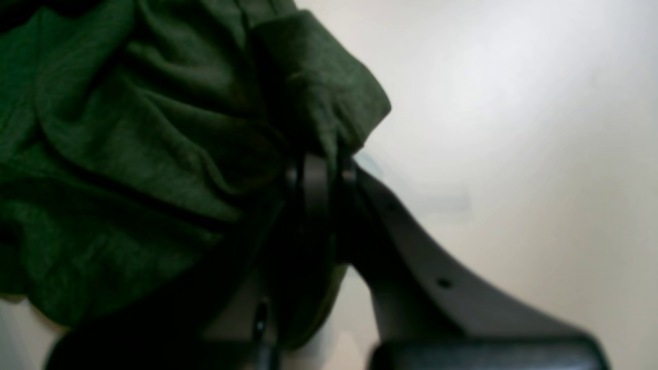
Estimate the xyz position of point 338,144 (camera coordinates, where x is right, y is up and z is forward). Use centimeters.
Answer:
(0.3, 1.5, 10.5)

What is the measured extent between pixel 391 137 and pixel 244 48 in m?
0.08

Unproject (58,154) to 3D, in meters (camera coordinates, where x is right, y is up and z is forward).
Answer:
(-0.115, 0.013, 0.118)

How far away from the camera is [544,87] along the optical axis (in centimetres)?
15.2

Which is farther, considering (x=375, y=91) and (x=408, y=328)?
(x=375, y=91)

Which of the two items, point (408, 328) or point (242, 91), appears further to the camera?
point (242, 91)

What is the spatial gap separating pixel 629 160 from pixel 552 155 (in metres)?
0.04

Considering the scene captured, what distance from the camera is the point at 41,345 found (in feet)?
0.41

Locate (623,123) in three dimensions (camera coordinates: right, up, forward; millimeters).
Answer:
(158, 33, 148)

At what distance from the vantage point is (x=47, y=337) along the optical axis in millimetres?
125

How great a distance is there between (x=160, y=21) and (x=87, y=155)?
6.7 centimetres

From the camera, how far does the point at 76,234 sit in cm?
11.5

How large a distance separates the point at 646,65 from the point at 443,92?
12.0 cm

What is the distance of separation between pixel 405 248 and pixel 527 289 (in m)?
0.11

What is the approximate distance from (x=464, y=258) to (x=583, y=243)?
0.197 feet

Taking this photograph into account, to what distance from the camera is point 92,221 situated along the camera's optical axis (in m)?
0.12

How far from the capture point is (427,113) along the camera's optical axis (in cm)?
14.8

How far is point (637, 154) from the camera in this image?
0.14 metres

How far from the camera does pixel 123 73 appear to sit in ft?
0.42

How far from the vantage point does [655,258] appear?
135 millimetres
